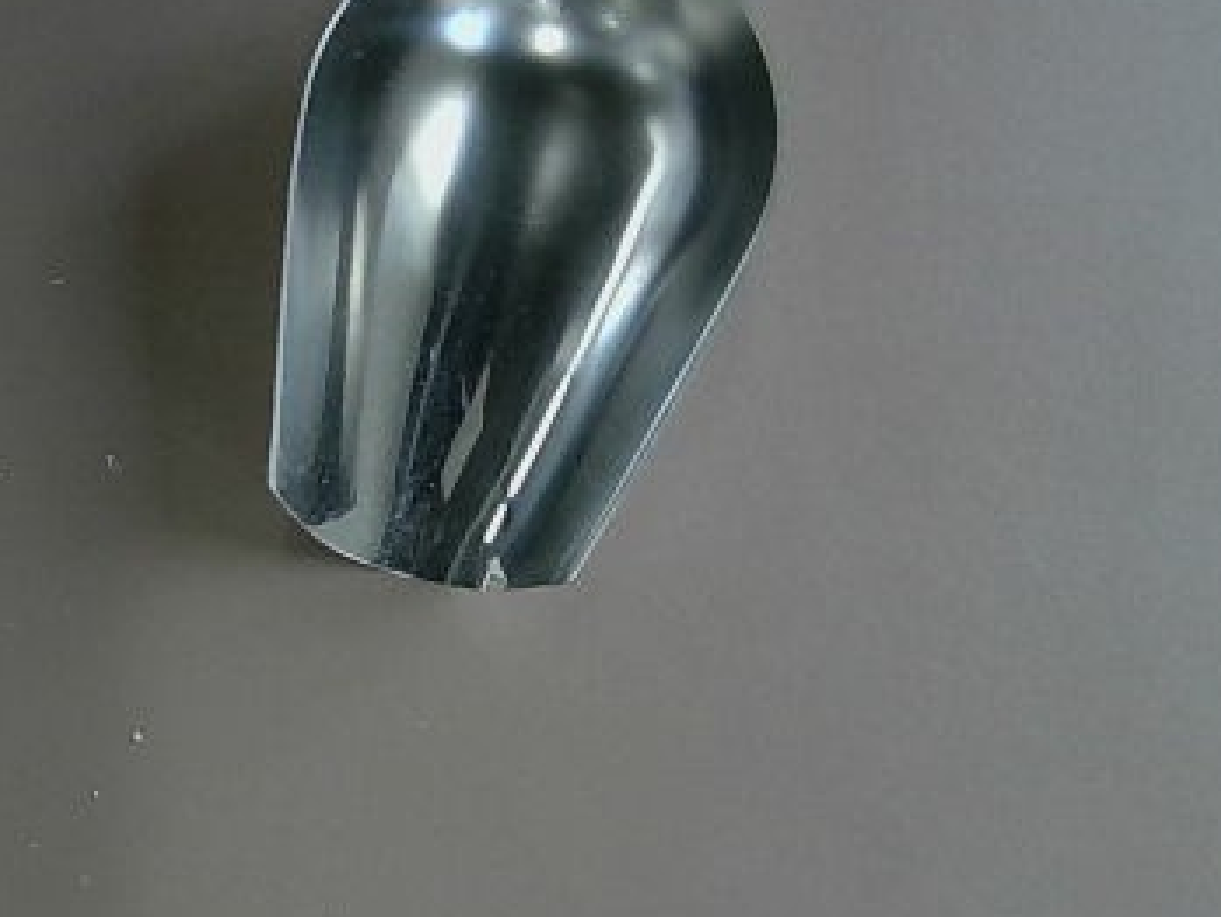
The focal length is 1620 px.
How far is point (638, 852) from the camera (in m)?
0.377
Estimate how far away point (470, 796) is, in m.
0.376
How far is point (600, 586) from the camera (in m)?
0.375
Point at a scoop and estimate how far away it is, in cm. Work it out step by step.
Pixel: (519, 316)
Edges: (308, 76), (775, 117)
Apparent size = sqrt((775 - 308)**2 + (117 - 76)**2) = 469 px
Physical size ~ 9.6 cm
Depth = focal length * physical size / apparent size = 1620 * 9.6 / 469 = 33.2 cm
